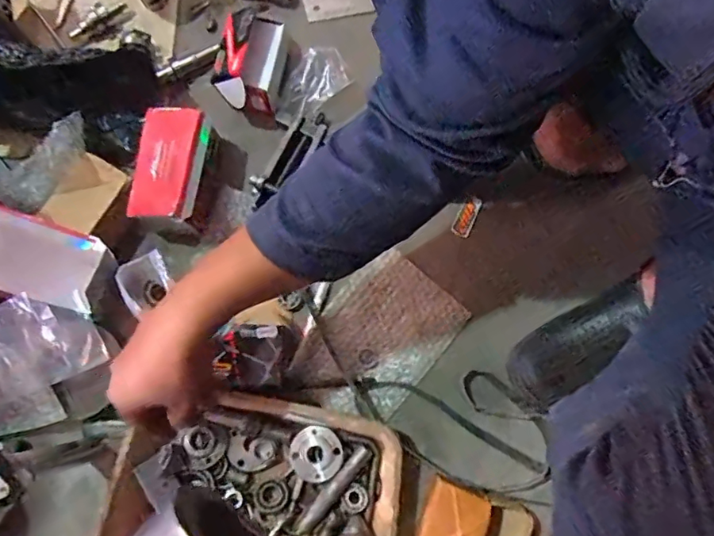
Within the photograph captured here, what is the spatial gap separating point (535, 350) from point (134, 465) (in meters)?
0.43

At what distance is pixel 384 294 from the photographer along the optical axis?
59.2cm

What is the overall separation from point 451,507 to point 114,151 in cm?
53.8

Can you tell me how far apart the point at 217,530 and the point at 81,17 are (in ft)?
2.03

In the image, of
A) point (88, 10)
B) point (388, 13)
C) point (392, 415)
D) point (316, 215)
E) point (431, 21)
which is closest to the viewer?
point (431, 21)

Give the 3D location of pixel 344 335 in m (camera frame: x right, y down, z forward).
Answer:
(-0.014, 0.076, 0.581)

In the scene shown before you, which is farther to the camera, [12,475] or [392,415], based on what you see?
[392,415]

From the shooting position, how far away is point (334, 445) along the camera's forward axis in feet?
1.75

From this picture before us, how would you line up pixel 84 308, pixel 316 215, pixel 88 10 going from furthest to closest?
pixel 88 10
pixel 84 308
pixel 316 215

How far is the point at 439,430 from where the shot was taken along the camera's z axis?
570 millimetres

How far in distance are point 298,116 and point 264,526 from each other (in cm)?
45.3

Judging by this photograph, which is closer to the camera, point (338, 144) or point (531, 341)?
point (338, 144)

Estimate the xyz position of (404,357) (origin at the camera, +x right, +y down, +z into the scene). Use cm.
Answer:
(5.3, 10.0, 58.2)

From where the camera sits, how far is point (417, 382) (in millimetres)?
579

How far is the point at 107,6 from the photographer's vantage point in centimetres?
65.1

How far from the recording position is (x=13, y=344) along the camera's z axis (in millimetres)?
518

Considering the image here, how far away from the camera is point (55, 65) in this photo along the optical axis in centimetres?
55.6

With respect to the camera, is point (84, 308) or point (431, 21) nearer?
point (431, 21)

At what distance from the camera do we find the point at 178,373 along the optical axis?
397 mm

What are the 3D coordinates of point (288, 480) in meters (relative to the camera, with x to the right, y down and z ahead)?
(-0.073, 0.224, 0.547)

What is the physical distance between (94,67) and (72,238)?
0.22m

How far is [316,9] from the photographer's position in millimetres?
669

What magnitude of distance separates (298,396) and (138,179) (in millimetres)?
292
